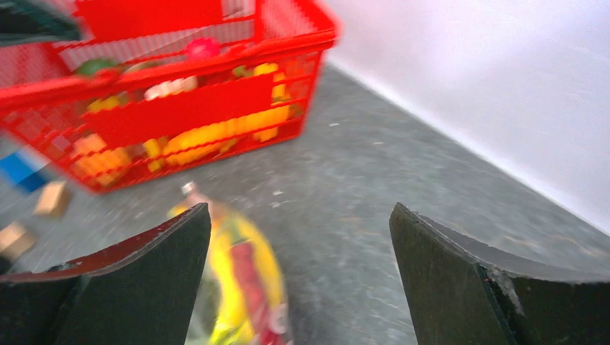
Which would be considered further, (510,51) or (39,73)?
(510,51)

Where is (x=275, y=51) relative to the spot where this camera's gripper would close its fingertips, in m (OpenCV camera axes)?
(-0.033, -0.171, 0.241)

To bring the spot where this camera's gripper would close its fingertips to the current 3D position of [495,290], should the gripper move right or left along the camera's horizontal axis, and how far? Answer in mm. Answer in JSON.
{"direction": "right", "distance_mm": 44}

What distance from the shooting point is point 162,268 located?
97mm

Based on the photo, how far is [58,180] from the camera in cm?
52.3

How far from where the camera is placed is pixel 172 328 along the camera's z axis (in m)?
0.104

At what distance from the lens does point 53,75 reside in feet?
1.637

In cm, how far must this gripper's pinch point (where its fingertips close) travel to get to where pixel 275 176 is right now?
41.3

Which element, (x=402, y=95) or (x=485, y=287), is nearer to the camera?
(x=485, y=287)

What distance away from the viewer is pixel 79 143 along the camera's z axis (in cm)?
40.2

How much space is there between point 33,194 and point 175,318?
0.563 meters

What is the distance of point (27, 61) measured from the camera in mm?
428

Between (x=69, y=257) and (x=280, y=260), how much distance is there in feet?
1.014

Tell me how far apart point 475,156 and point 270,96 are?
16.97 inches

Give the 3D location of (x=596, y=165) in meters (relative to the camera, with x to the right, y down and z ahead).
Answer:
(0.490, -0.013, 0.516)

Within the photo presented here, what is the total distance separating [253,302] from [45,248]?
366 millimetres

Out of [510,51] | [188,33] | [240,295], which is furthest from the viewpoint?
[188,33]

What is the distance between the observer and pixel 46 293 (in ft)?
0.177

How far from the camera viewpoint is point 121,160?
1.517ft

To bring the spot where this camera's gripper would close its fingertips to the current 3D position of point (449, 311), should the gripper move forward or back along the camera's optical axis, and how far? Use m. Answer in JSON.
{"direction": "back", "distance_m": 0.061}

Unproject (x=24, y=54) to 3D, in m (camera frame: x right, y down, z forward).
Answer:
(-0.385, -0.165, 0.426)

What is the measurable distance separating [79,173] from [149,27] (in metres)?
0.311

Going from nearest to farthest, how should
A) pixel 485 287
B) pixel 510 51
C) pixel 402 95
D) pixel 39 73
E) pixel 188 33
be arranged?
pixel 485 287 < pixel 39 73 < pixel 510 51 < pixel 188 33 < pixel 402 95

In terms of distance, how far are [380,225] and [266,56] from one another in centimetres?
31.9

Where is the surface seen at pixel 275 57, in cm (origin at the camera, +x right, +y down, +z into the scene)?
(-3.6, -14.9, 40.0)

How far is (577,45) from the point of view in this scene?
0.449m
